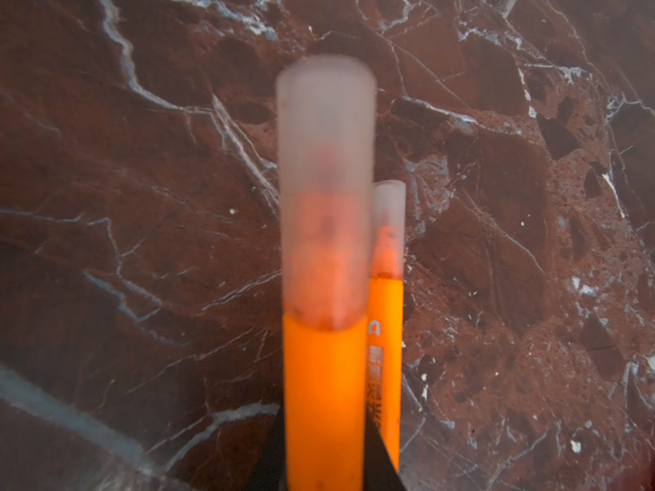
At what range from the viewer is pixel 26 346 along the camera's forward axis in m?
0.08

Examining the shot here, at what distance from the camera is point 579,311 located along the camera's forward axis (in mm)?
144

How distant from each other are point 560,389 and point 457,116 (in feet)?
0.44

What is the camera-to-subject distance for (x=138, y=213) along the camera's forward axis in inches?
3.68

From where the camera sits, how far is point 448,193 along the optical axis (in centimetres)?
13.0

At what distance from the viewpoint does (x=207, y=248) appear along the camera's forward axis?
9.8 cm

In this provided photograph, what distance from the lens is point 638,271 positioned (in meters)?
0.16

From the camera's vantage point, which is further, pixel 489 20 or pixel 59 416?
pixel 489 20

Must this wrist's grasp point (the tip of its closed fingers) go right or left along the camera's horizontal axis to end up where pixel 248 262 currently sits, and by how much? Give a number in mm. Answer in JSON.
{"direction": "left", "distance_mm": 28}

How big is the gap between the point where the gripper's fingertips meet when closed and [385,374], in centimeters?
2.3

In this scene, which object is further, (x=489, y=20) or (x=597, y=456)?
(x=489, y=20)

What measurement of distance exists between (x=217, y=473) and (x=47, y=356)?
0.201 feet

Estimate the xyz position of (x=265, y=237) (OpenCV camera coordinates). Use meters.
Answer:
(-0.023, -0.003, 0.104)

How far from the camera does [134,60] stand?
10.0 cm

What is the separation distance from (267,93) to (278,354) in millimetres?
96

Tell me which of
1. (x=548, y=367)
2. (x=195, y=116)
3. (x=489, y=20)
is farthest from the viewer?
(x=489, y=20)

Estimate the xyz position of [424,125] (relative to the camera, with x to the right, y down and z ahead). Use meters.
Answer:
(0.046, -0.054, 0.132)

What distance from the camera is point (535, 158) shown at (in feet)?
0.49

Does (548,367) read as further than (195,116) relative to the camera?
Yes

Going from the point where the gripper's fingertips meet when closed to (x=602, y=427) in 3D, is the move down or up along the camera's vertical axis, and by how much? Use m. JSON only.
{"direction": "down", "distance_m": 0.034}

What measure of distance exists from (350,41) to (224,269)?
110 millimetres

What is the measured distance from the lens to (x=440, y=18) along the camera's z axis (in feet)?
0.47

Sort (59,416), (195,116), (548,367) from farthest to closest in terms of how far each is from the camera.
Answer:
(548,367)
(195,116)
(59,416)

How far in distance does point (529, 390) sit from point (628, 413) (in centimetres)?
6.7

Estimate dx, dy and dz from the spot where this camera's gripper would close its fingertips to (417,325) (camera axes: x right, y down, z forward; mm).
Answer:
(39, -19, 22)

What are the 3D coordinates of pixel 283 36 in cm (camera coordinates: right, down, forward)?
(-1.9, -8.4, 11.8)

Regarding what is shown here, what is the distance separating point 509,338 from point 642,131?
17.1 centimetres
